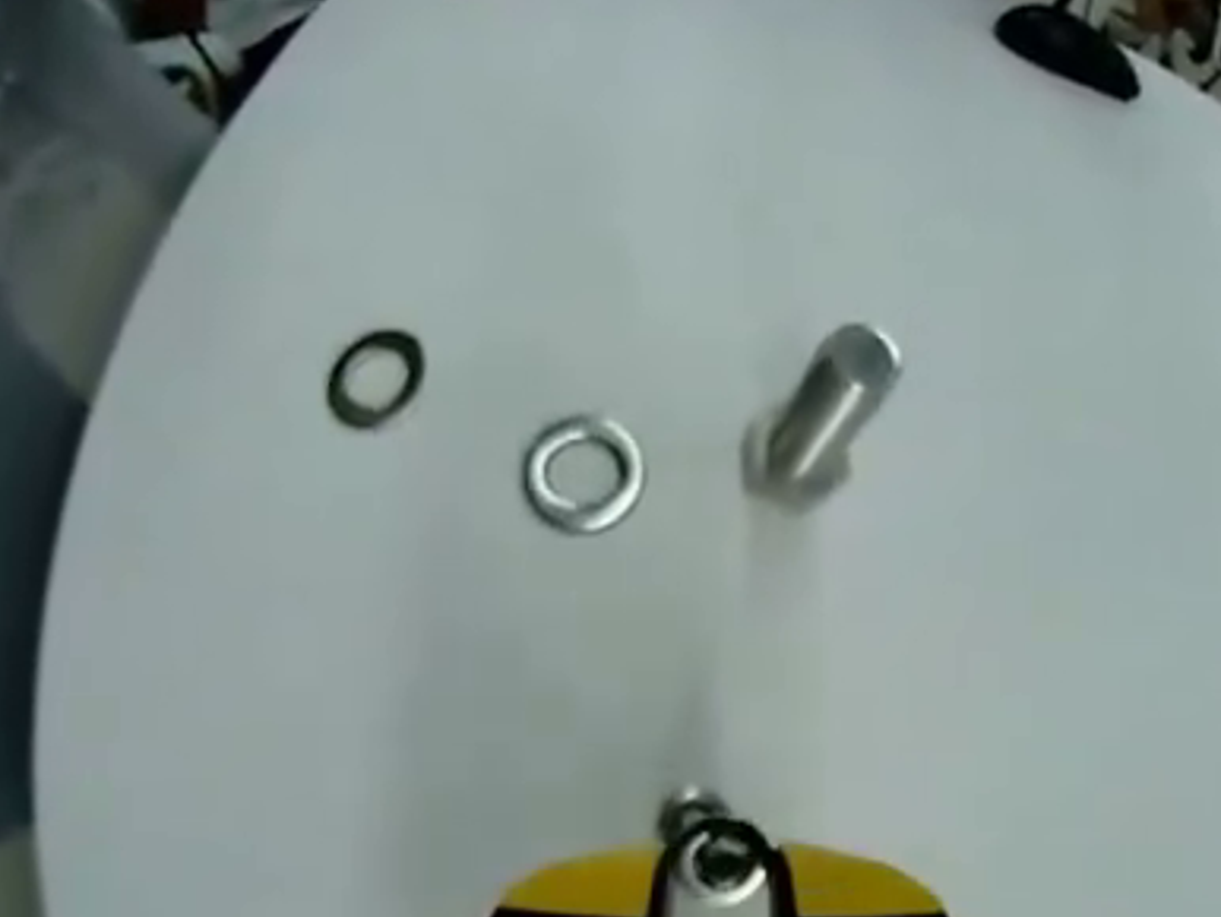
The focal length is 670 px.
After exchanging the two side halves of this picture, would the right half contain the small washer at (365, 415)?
yes
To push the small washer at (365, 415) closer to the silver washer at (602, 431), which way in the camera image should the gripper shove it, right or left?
right
